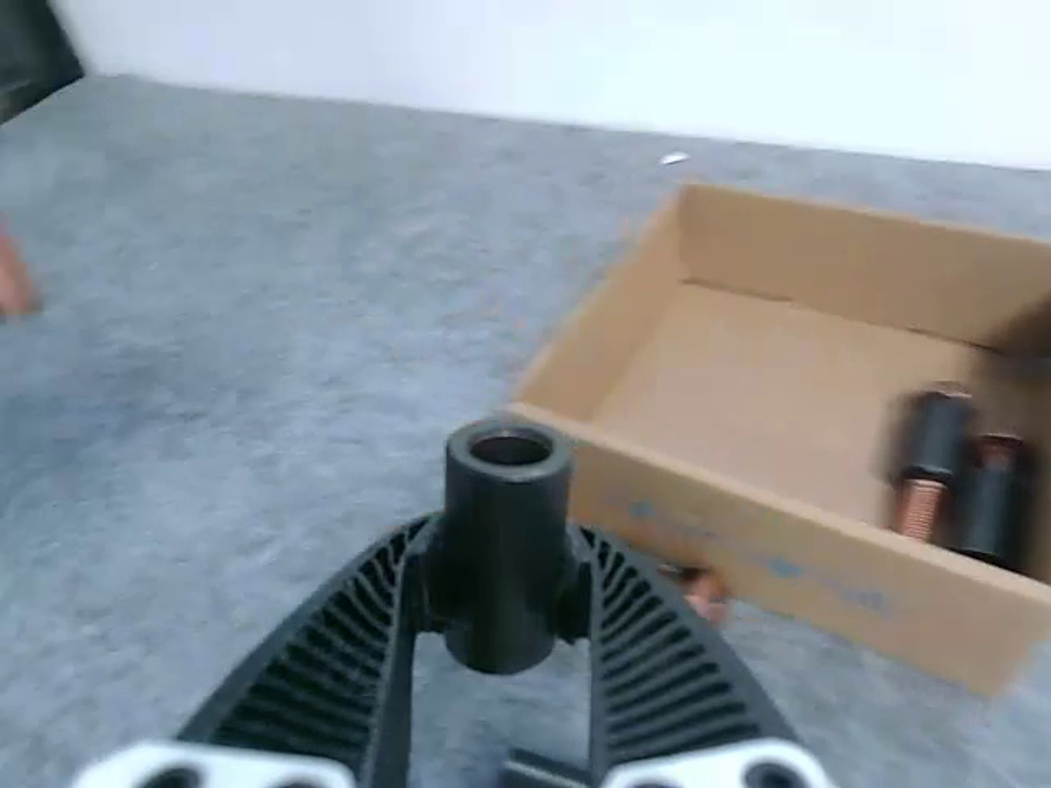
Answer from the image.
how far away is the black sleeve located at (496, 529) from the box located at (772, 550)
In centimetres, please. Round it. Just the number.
13

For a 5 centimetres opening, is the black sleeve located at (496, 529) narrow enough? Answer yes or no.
yes

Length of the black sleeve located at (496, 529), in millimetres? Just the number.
40

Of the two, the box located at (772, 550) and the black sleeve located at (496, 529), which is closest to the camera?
black sleeve

